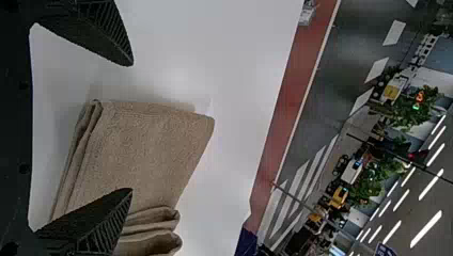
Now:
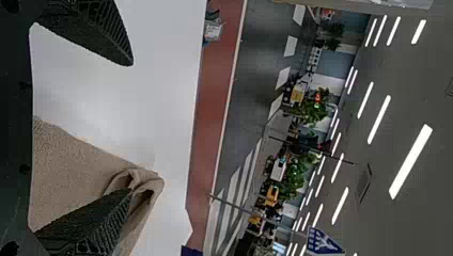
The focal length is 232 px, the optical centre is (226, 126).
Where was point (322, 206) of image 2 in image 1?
[399, 223]
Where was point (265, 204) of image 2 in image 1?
[329, 204]
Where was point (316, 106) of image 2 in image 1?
[416, 107]
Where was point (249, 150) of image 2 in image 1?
[322, 145]
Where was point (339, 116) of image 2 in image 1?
[446, 124]
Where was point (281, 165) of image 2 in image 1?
[356, 167]
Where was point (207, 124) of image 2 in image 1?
[282, 112]
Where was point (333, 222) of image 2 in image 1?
[412, 245]
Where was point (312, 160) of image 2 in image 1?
[397, 169]
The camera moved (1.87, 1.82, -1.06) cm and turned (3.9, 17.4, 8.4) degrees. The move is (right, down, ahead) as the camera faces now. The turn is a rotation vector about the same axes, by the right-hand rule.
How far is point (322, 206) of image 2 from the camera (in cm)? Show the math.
In image 1: (399, 223)
Lens distortion: small
Without the rotation = (399, 223) rotated by (-3.9, -17.4, -8.4) degrees = (321, 206)
Shift in x = 321 - 322 = -1 px, too small to triangulate
Depth by eye: about 806.7 cm
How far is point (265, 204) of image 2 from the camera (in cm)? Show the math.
In image 1: (329, 204)
Lens distortion: small
Without the rotation = (329, 204) rotated by (-3.9, -17.4, -8.4) degrees = (265, 204)
Shift in x = 265 - 265 = 0 px, too small to triangulate
Depth by eye: about 832.8 cm
